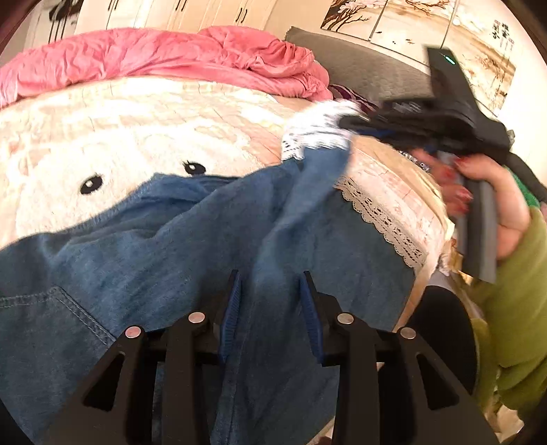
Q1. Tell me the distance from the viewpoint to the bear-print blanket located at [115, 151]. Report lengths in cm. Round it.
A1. about 19 centimeters

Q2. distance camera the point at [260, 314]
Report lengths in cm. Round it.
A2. about 12 centimeters

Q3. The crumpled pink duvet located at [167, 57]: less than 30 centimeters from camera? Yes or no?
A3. no

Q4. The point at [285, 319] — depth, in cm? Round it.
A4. about 12 centimeters

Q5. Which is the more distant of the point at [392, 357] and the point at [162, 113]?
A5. the point at [162, 113]

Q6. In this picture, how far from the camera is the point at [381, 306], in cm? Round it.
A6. about 16 centimeters

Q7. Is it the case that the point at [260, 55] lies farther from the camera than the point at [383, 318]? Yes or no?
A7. yes

